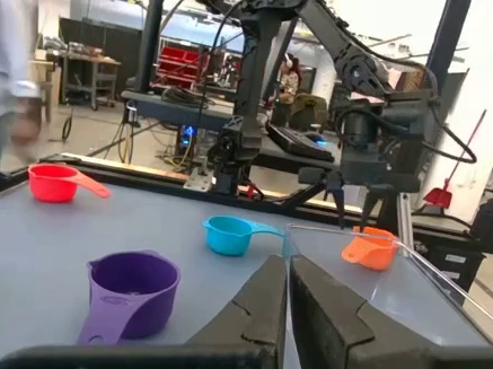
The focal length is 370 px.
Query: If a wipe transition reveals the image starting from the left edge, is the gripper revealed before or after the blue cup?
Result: After.
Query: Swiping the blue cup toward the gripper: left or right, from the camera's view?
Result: Right.
